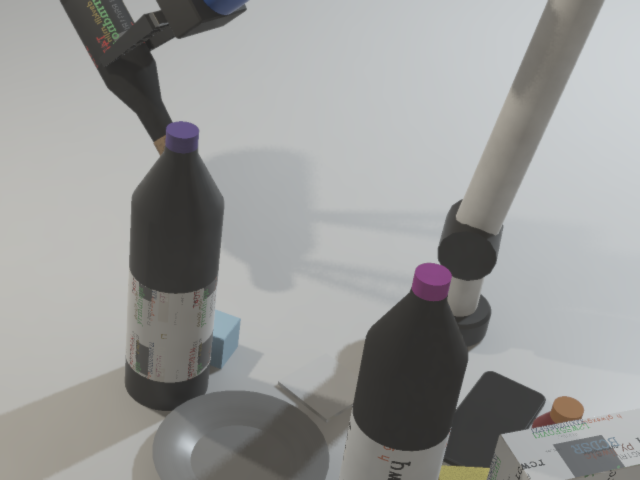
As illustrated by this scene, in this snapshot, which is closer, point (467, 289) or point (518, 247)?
point (467, 289)

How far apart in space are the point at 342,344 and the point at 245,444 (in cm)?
20.0

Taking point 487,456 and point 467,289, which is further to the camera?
point 467,289

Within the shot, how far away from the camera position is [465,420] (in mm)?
1281

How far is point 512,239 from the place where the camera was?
158.0 centimetres

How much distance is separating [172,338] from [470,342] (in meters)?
0.37

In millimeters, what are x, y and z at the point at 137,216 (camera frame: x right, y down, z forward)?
(-170, -22, 1129)

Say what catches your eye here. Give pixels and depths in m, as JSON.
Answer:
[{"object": "phone", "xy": [490, 419], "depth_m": 1.287}]

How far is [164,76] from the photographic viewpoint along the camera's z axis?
1.82 metres

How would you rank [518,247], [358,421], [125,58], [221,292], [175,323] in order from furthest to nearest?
[518,247], [221,292], [125,58], [175,323], [358,421]

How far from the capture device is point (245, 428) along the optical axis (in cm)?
123.8

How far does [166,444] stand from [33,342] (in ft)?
0.71

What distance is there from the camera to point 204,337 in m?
1.22

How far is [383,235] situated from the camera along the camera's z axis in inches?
61.10

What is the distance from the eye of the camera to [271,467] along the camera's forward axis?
1.20m

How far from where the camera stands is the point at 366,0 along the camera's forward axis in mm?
2124

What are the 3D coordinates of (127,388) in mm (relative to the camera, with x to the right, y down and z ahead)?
(-200, 154, 1263)
